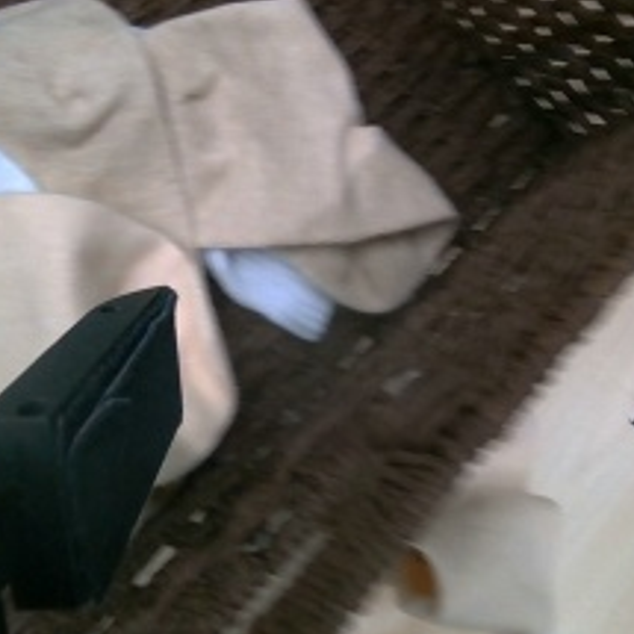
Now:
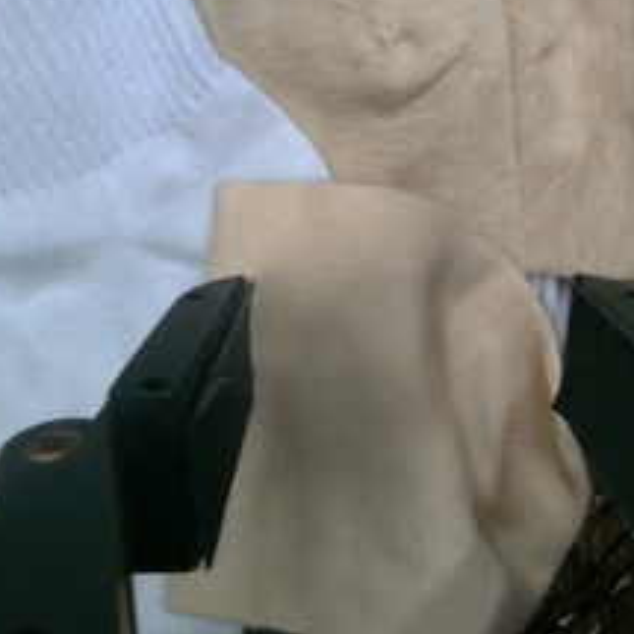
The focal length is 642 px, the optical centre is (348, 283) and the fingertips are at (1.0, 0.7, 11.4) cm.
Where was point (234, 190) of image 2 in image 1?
out of view
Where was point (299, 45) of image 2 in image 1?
[2, 106]
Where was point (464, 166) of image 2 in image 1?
[138, 178]
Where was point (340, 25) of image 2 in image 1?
[27, 90]
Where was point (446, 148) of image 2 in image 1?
[122, 167]
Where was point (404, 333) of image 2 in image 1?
[64, 284]
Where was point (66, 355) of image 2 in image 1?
out of view
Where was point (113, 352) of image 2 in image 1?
out of view
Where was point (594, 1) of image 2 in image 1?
[228, 59]
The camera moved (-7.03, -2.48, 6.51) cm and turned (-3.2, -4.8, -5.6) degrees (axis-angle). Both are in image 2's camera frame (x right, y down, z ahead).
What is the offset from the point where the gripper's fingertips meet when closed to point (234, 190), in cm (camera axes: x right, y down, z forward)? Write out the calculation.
In image 1: out of view, so can't triangulate
Depth by eye ≈ 11.9 cm
Right of the camera = (x − centre x) × depth ÷ focal length = (234 − 348) × 11.9 ÷ 642 = -2.1 cm
Down from the camera = (y − centre y) × depth ÷ focal length = (190 − 283) × 11.9 ÷ 642 = -1.7 cm
From the fingertips = (right, down, depth) − fingertips = (-2.1, -1.7, 11.9) − (1.0, 0.7, 11.4) = (-3.1, -2.4, 0.5) cm
Between the fingers? no
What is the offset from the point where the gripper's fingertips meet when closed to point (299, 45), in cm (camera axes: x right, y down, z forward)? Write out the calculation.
In image 1: (2, 106)
Lens distortion: small
With the camera's turn undone = (2, 106) rotated by (3.2, 4.8, 5.6) degrees = (83, 45)
Shift in x = 83 − 299 = -216 px
Pixels from centre = 83 − 348 = -265 px
Depth = (focal length × move right − pixels from centre × move ahead) ÷ shift = (642 × (-7.03) − (-265) × 6.51) ÷ (-216) = (-4513.26 − (-1725.15)) ÷ (-216) = -2788.11 ÷ (-216) = 12.9 cm
Right of the camera = (x − centre x) × depth ÷ focal length = (299 − 348) × 12.9 ÷ 642 = -1.0 cm
Down from the camera = (y − centre y) × depth ÷ focal length = (45 − 283) × 12.9 ÷ 642 = -4.8 cm
From the fingertips = (right, down, depth) − fingertips = (-1.0, -4.8, 12.9) − (1.0, 0.7, 11.4) = (-2.0, -5.5, 1.5) cm
Between the fingers? no
